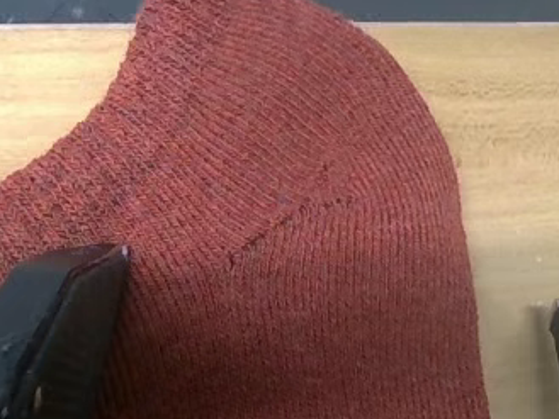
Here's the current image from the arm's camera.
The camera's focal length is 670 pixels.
Guess how far the red sock at <301, 343> is from the lens. Answer in inches.
4.0 inches from the camera.
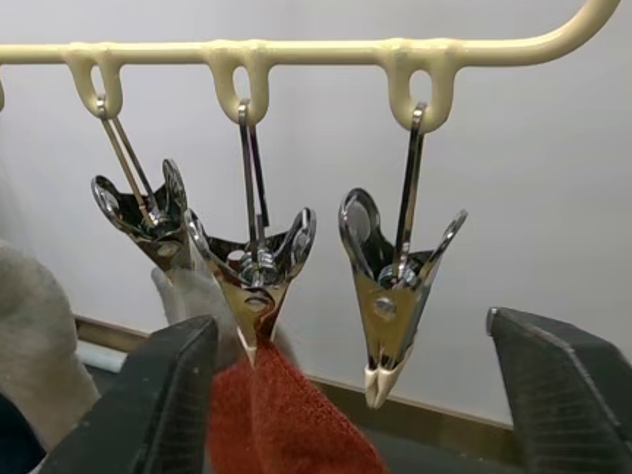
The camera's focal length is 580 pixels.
Guess how far the point at <401, 46> is from the lens. Answer in inches.
5.2 inches from the camera.
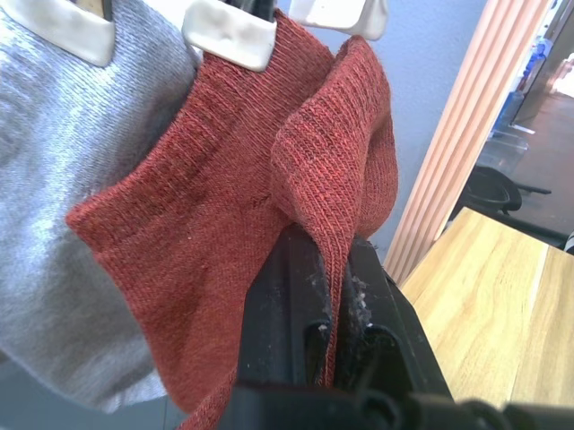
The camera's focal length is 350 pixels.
Guess how far the point at <380, 326> is from the lens. Answer in inches.
2.4 inches from the camera.
